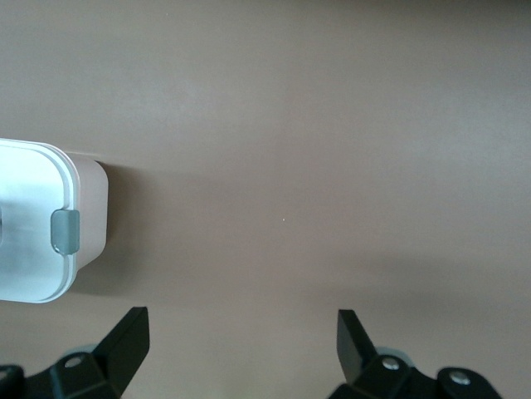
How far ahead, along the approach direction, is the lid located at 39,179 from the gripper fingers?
approximately 30.0 centimetres
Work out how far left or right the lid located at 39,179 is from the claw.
left 31.1 centimetres
